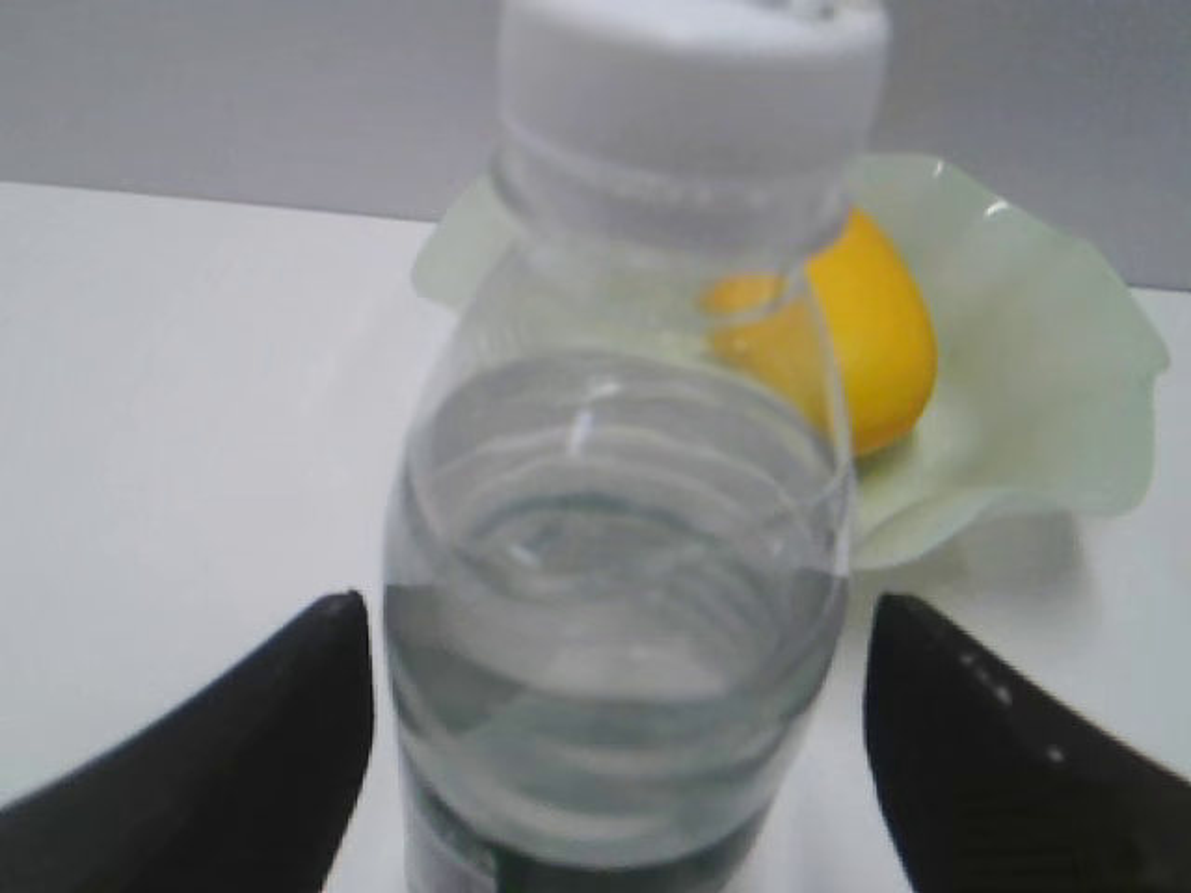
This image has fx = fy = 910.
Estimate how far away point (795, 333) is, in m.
0.296
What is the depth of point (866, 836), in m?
0.191
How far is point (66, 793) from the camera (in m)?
0.074
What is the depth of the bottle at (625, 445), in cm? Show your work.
Real span ≈ 13.2 cm
Edge pixels: (412, 430), (850, 461)
Span in pixels = √((850 − 412)² + (461 − 430)²) = 439 px
Distance = focal length × real span / span in pixels = 910 × 13.2 / 439 = 27.4 cm
